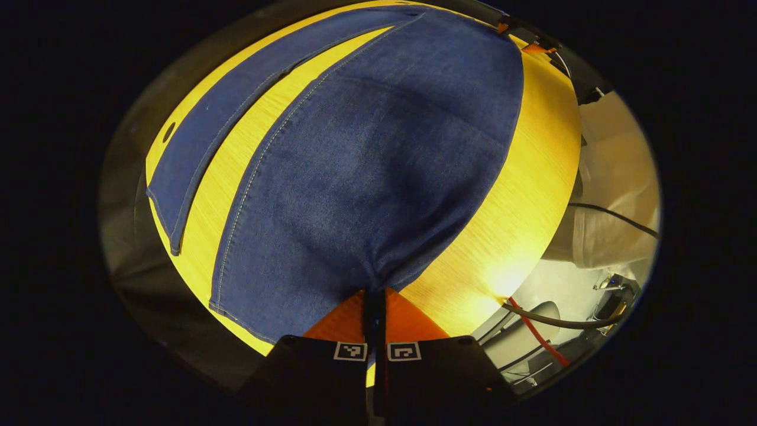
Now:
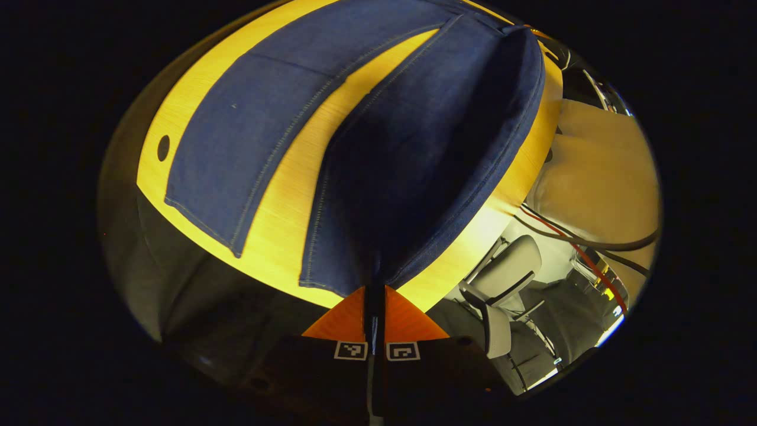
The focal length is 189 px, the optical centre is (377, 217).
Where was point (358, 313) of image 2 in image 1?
on the gripper
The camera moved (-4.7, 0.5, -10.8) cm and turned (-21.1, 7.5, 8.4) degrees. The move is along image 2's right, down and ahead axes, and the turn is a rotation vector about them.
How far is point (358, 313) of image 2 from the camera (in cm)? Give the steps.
Same point in image 1: it moves with the camera, so can't triangulate
Depth ≈ 9.5 cm
